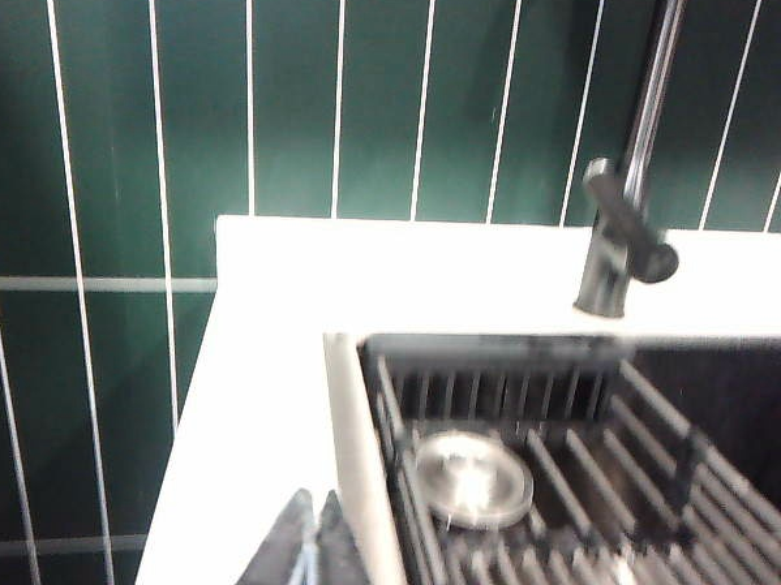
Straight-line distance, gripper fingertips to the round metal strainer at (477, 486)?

The round metal strainer at (477, 486) is 32.0 cm away.

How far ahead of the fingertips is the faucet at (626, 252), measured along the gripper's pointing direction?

Estimated 34.8 cm.

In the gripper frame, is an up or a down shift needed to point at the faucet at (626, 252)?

In the gripper's frame, pointing straight at the faucet at (626, 252) requires the gripper to move down.

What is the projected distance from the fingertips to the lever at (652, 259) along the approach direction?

Around 34.4 cm forward.

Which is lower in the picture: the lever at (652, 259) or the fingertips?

The fingertips are lower in the picture.

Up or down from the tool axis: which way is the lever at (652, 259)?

To aim directly at the lever at (652, 259), the end effector must shift, in its own frame, down.

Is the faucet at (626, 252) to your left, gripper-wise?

No.

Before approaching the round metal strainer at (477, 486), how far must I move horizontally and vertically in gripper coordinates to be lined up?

In gripper coordinates, pointing the fingers straight at the round metal strainer at (477, 486) calls for a shift of 7.5 cm to the right and 23.1 cm down.

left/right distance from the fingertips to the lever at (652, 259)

22.0 cm to the right, approximately.

